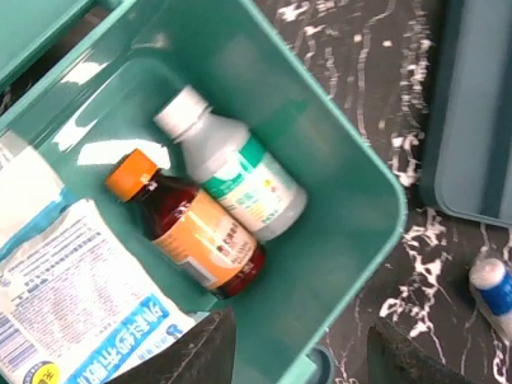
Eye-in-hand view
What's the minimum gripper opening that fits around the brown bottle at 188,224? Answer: 40 mm
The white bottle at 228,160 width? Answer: 43 mm
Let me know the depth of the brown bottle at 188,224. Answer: 279 mm
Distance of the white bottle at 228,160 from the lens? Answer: 285 mm
